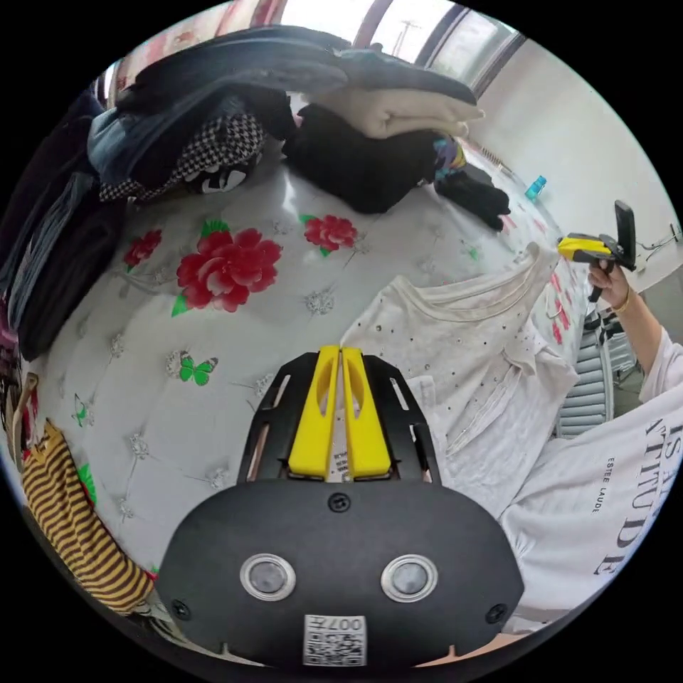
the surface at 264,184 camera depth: 271 millimetres
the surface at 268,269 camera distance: 233 millimetres
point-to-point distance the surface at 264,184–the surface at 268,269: 200 millimetres
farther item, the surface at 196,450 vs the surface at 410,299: the surface at 410,299
